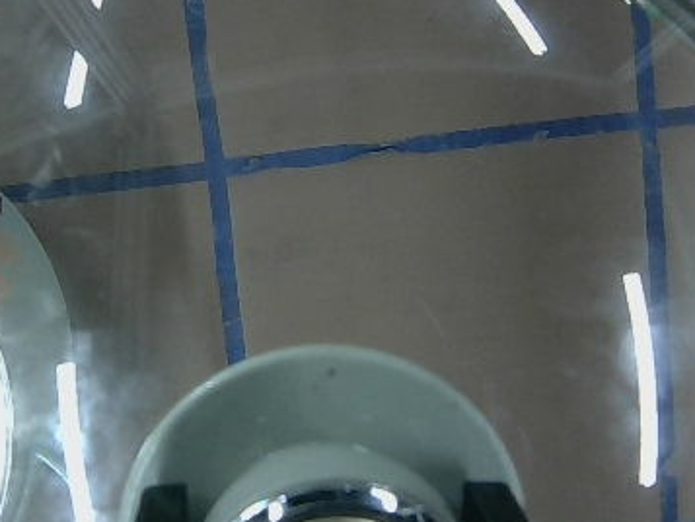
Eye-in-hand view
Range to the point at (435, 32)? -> 471 millimeters
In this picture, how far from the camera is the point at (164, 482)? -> 148 millimeters
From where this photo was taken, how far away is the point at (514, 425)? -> 516 millimeters
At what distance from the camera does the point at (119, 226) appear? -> 464 millimeters
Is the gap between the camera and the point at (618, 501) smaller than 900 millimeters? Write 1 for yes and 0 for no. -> 1
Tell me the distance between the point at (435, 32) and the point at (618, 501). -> 282 millimeters
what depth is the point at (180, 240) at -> 474 millimeters
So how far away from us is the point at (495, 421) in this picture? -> 514 millimeters
